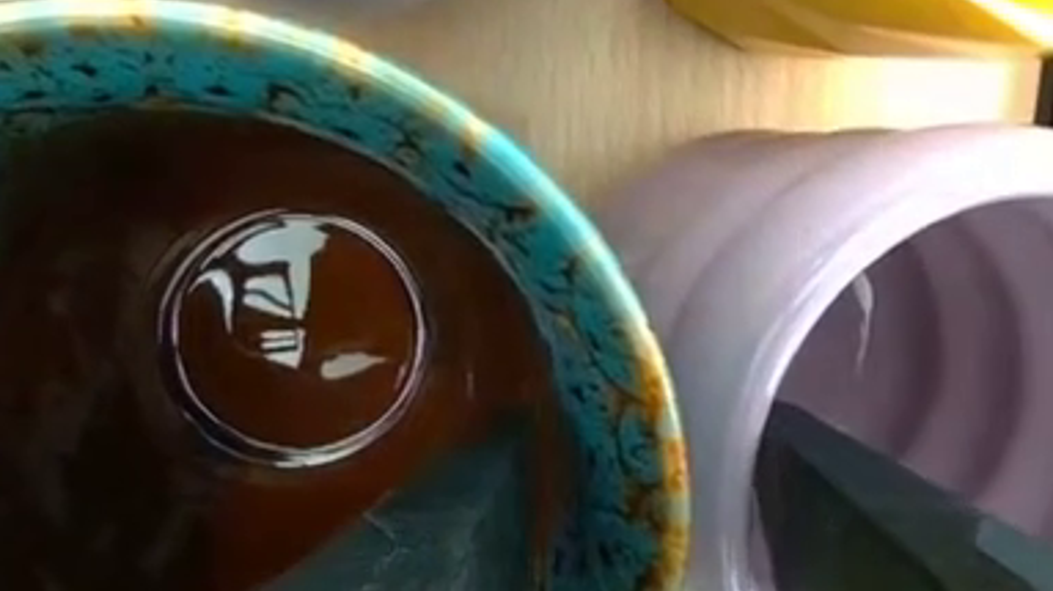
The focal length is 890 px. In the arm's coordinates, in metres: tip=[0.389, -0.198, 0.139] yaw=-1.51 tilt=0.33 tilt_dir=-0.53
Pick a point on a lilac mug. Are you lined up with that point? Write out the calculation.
Lilac mug: at (949, 281)
Spot straight below the gripper: (655, 432)
Gap right in the image ~ 0.063 m
Gap up in the image ~ 0.015 m
Image right, in the arm's axes = (cos(yaw), sin(yaw)) = (cos(-1.51), sin(-1.51)) = (0.061, -0.998)
Image up, in the arm's axes = (-sin(yaw), cos(yaw)) = (0.998, 0.061)
Move = gap right * image right + gap up * image up = 0.063 * (0.061, -0.998) + 0.015 * (0.998, 0.061) = (0.019, -0.062) m
New position = tip + move = (0.389, -0.198) + (0.019, -0.062) = (0.408, -0.260) m
Length of the move = sqrt(0.019**2 + (-0.062)**2) = 0.065 m
Lined up (within 0.02 m)? 0.065 >= 0.02, so no
